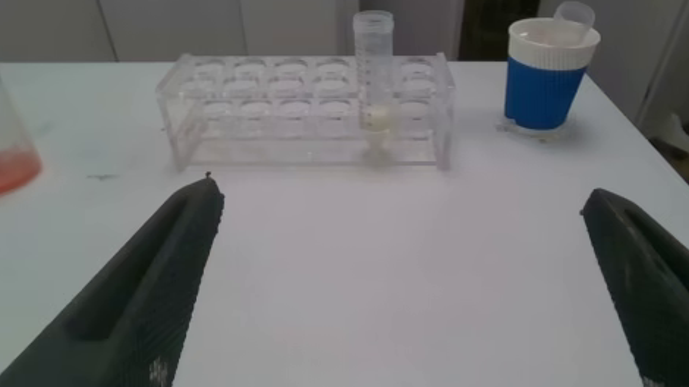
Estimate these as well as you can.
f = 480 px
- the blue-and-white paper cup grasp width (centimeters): 6.4
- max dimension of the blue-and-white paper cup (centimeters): 10.1
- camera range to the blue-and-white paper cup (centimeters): 40.8
